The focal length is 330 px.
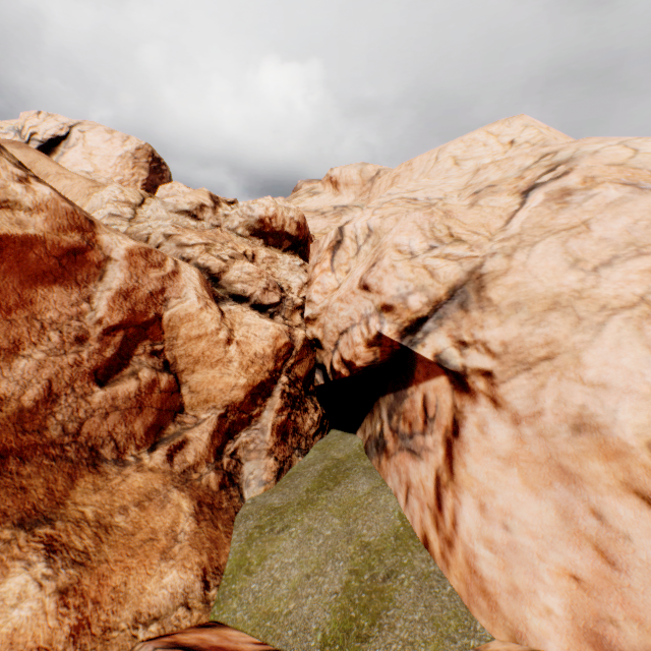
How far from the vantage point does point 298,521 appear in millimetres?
8961

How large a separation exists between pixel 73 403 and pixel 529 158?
13797mm

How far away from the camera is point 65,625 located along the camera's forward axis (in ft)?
16.4

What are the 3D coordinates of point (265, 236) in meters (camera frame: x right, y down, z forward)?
(-2.48, -3.71, 13.58)

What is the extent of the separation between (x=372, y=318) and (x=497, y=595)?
628 cm

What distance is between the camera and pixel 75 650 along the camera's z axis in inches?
197

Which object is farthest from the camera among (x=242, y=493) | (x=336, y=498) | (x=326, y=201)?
(x=326, y=201)

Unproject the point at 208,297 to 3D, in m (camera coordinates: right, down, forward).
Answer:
(-3.35, -0.80, 9.27)

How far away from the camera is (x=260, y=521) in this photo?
9.27m

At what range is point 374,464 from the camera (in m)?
10.9

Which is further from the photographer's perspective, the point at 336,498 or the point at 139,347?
the point at 336,498

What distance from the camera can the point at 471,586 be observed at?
5883mm

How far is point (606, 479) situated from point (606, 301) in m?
2.80

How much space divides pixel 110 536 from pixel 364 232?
34.1 ft

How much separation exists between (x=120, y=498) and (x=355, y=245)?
378 inches

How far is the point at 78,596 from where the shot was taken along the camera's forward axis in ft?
17.3

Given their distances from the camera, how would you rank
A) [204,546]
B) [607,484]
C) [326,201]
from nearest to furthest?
1. [607,484]
2. [204,546]
3. [326,201]

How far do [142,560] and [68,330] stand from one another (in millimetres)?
4902

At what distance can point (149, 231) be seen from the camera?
10984mm

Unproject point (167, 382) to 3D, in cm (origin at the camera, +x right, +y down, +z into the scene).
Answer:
(-425, 154, 874)

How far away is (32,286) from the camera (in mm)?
6215

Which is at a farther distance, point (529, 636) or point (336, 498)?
point (336, 498)

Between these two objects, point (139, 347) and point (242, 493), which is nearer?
point (139, 347)
